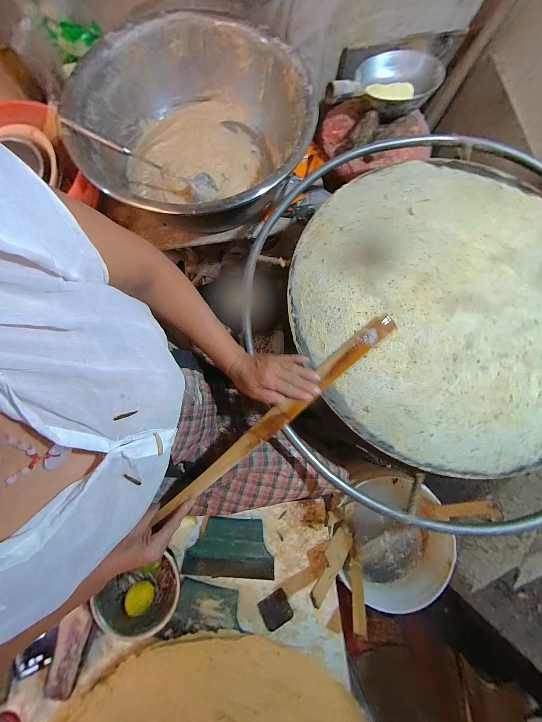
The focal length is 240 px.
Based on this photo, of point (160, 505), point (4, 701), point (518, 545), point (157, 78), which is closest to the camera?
point (160, 505)

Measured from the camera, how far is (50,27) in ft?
2.13

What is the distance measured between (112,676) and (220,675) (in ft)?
0.68

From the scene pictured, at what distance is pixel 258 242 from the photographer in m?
0.52

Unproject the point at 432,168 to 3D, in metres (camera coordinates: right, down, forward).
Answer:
(0.349, -0.416, 0.529)

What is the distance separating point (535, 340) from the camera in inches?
18.18

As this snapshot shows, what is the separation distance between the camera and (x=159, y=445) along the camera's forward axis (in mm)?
270

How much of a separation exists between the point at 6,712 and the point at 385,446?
0.86 metres

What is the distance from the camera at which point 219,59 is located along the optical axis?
703 mm

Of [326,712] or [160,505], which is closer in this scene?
[160,505]

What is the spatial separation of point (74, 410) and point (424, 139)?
33.55 inches

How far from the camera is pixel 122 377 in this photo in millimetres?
218

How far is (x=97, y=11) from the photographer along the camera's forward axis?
2.135ft

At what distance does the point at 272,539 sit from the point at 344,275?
0.60 meters

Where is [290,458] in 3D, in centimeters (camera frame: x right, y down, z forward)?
(4.0, 19.7, 49.5)

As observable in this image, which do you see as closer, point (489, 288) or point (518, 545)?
point (489, 288)

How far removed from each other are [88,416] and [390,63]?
1150mm

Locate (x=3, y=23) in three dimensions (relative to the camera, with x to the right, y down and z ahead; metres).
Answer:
(-0.674, -0.851, 0.617)

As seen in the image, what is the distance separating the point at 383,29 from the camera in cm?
73.7

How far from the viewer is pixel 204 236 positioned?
722 millimetres

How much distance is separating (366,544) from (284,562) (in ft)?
0.73

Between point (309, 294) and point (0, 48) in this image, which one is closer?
point (309, 294)

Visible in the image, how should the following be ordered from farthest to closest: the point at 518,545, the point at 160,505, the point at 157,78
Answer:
the point at 157,78 → the point at 518,545 → the point at 160,505
